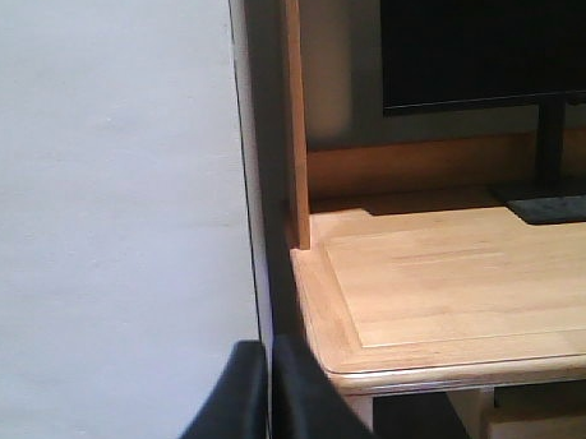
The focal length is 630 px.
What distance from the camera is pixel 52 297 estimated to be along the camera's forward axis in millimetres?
820

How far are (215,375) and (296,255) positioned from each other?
0.212m

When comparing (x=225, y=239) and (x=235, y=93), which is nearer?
(x=235, y=93)

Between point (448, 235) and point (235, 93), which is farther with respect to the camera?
point (448, 235)

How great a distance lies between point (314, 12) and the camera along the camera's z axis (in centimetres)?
97.3

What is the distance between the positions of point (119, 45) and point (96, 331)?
0.373m

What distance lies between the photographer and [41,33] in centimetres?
71.1

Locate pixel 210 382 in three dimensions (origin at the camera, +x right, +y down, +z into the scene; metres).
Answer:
(-0.115, 0.226, 0.876)

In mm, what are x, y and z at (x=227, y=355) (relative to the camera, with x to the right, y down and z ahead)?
(-88, 186, 863)

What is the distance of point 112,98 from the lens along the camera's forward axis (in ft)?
2.429

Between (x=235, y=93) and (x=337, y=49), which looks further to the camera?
(x=337, y=49)

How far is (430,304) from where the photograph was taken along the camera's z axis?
2.157ft

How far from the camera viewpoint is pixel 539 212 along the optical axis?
2.892ft

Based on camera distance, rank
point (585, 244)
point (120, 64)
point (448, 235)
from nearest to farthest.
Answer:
point (120, 64), point (585, 244), point (448, 235)

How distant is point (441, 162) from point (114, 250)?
0.535 metres

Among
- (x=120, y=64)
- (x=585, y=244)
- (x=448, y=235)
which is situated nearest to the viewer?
(x=120, y=64)

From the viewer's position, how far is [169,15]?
715mm

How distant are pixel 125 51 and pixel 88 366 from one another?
42.4 cm

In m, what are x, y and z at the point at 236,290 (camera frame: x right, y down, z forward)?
(-0.073, 0.094, 0.832)

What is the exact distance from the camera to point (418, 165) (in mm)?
1031

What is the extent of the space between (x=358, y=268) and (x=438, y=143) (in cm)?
35.8

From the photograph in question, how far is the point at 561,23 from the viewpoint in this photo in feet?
2.744

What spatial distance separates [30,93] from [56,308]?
0.279 metres
